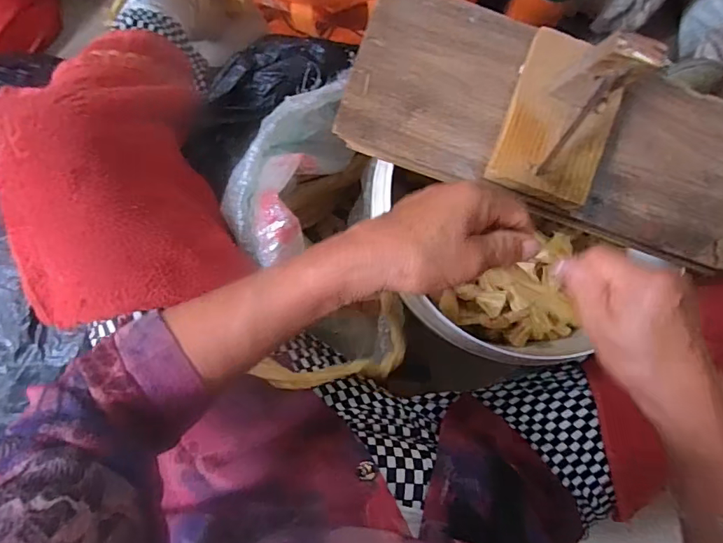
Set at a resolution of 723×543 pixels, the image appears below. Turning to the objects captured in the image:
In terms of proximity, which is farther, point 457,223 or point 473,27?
point 473,27

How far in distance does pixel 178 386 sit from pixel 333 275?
11.1cm

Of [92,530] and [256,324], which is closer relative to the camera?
[92,530]

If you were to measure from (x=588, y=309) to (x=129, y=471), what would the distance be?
0.299 metres

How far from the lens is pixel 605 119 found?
1.356 feet

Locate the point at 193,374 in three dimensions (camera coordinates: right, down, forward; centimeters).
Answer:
(-9.9, 6.0, 27.4)

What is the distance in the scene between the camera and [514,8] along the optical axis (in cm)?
64.4

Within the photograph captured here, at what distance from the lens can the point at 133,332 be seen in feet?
0.906

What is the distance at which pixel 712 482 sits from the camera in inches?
11.47

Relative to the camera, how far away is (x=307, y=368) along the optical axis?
0.460 meters

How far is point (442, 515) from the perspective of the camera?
0.309 meters

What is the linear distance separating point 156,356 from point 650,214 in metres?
0.425

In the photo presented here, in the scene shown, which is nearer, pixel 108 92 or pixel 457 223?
pixel 457 223

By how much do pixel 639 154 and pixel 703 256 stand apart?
0.111 metres

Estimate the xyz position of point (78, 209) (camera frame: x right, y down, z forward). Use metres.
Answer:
(-0.229, -0.051, 0.375)

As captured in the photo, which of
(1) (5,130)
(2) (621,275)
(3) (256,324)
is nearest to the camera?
(3) (256,324)

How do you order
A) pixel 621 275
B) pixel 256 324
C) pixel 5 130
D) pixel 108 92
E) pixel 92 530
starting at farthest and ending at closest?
pixel 108 92 → pixel 5 130 → pixel 621 275 → pixel 256 324 → pixel 92 530

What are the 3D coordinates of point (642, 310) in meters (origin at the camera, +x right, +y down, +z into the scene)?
(0.174, 0.023, 0.290)

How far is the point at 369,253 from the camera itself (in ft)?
0.883

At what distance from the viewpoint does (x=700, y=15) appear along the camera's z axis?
0.742 meters

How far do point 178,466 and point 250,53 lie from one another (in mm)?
416

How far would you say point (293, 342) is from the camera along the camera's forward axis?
0.468m

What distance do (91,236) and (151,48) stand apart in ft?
0.916
